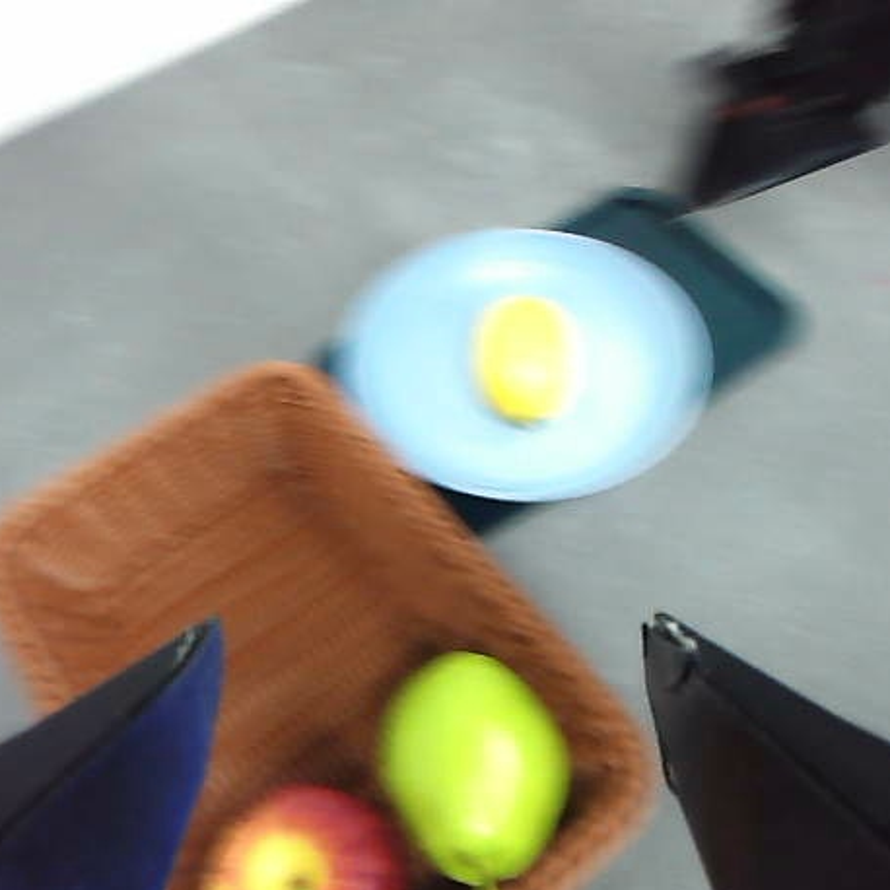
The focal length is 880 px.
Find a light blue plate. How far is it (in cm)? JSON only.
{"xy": [407, 341], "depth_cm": 55.2}
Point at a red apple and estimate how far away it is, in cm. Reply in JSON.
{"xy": [311, 863], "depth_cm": 5.8}
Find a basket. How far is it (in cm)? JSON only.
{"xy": [255, 513], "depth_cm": 49.2}
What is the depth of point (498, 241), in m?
0.578
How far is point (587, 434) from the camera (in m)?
0.505
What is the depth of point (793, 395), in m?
0.512
